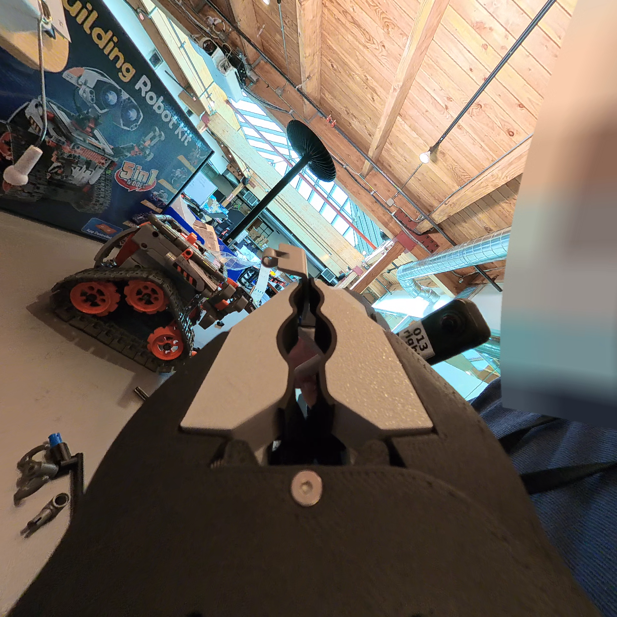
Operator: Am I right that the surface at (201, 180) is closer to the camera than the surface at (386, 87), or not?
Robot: No.
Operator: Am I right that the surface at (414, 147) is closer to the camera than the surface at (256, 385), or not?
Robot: No.
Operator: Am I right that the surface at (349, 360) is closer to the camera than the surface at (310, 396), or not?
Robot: Yes.
